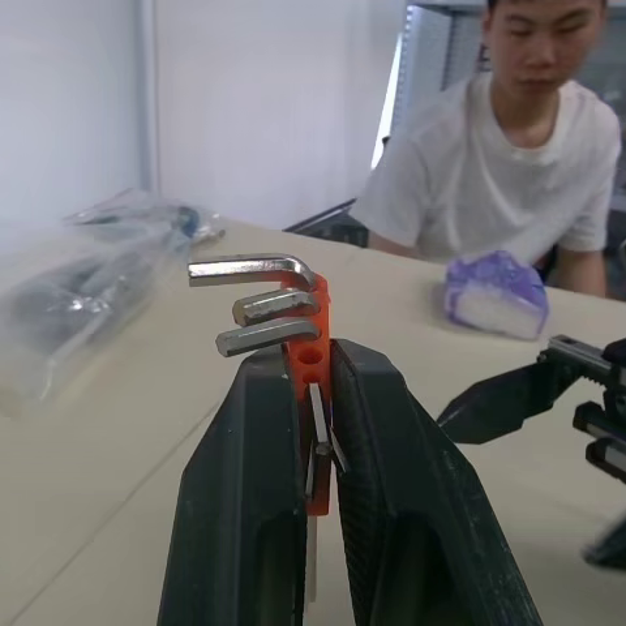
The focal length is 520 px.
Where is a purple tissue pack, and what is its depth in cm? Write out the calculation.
Location: (497, 294)
Edge pixels: (446, 280), (548, 302)
Size in pixels = √((548 − 446)² + (302 − 280)²) = 104 px
Physical size ≈ 10.6 cm
Depth = focal length × physical size / size in pixels = 520 × 10.6 / 104 = 53.0 cm
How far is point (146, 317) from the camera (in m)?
0.521
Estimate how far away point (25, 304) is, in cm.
47.4
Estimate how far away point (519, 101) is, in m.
0.808
